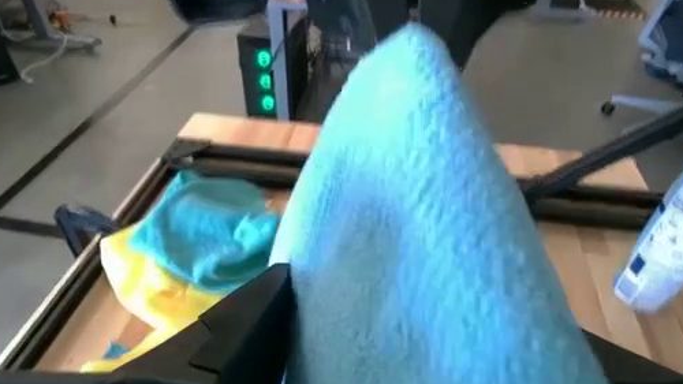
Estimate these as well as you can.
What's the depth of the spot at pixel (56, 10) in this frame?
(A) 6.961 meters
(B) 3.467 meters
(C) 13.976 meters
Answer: B
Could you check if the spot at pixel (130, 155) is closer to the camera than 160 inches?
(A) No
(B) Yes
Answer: B
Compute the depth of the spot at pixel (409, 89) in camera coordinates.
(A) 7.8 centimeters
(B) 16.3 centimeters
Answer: A
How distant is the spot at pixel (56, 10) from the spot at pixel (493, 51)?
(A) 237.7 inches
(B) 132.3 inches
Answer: B
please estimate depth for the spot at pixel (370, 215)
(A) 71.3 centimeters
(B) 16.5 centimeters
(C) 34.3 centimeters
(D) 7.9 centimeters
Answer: D
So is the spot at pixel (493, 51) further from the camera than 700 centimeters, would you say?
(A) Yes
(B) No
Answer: B
